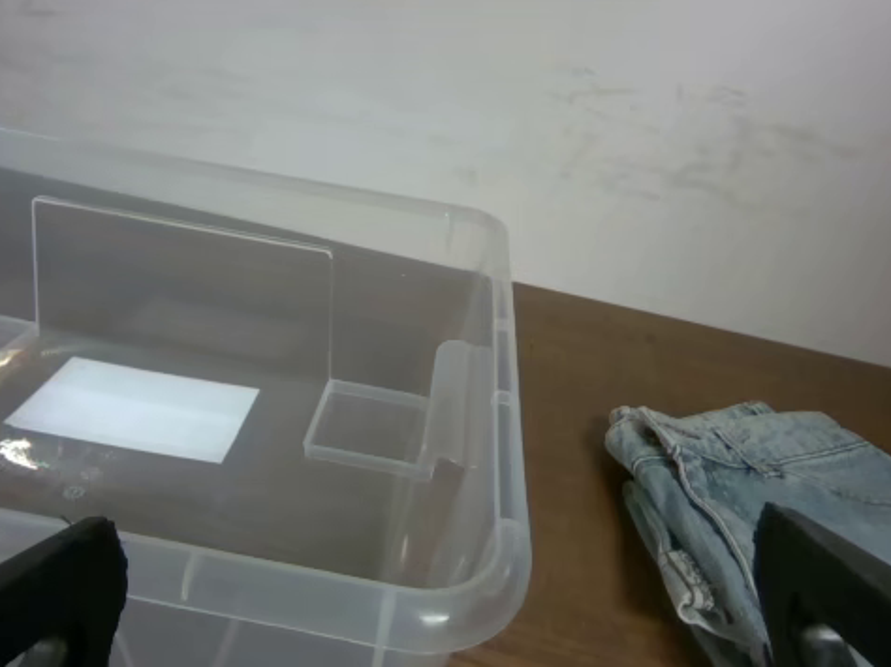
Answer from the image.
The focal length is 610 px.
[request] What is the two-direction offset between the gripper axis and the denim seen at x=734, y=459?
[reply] right: 7.4 in and down: 5.9 in
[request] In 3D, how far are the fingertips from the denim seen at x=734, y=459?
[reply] 13.0 in
